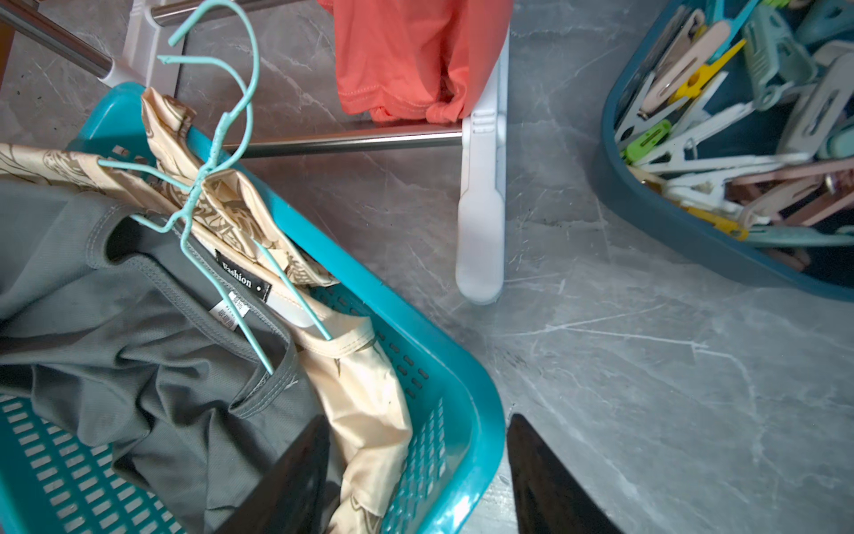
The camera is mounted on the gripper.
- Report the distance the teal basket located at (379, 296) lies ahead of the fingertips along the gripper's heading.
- 7.0 cm
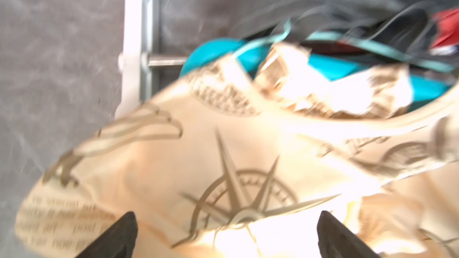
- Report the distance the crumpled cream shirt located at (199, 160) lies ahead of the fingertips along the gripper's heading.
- 3.4 cm
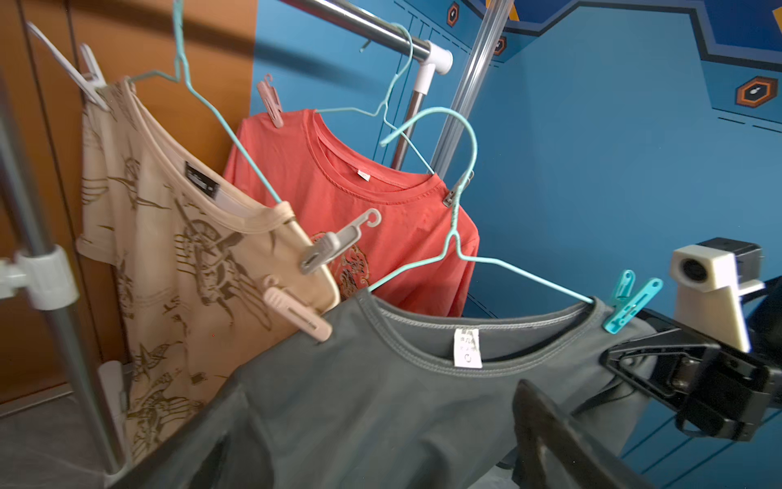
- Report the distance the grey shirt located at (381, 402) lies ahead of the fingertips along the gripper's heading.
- 8.1 cm
